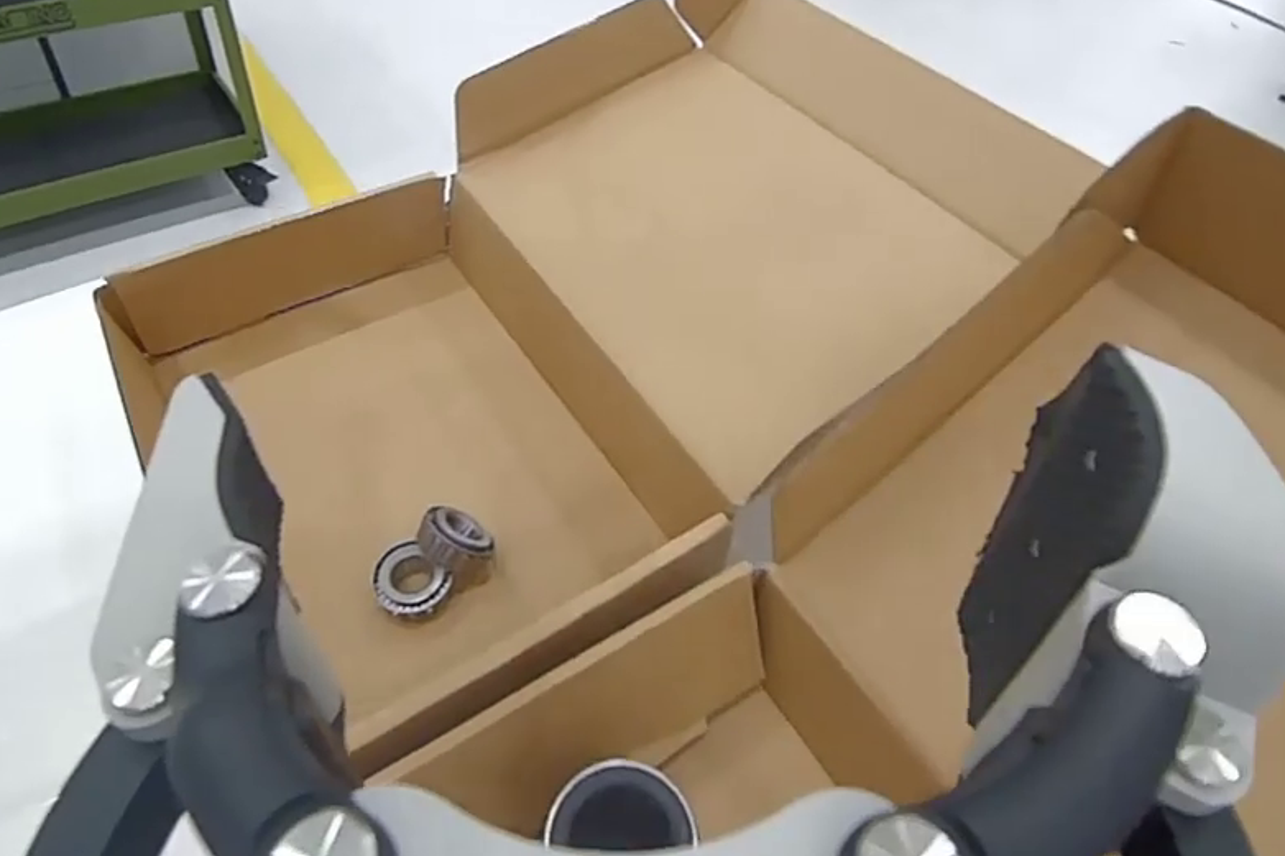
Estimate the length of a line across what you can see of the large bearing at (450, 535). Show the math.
Real size ≈ 4.2 cm
Edge pixels: (425, 512), (488, 572)
Size in the image = sqrt((488 - 425)^2 + (572 - 512)^2) = 87 px
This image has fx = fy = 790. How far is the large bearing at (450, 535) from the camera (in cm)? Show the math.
Distance = focal length * real size / size in the image = 790 * 4.2 / 87 = 38.1 cm
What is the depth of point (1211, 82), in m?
2.44
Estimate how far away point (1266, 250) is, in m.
0.27
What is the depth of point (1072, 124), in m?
2.17
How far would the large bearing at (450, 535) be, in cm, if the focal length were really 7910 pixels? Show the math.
Distance = focal length * real size / size in the image = 7910 * 4.2 / 87 = 381.9 cm
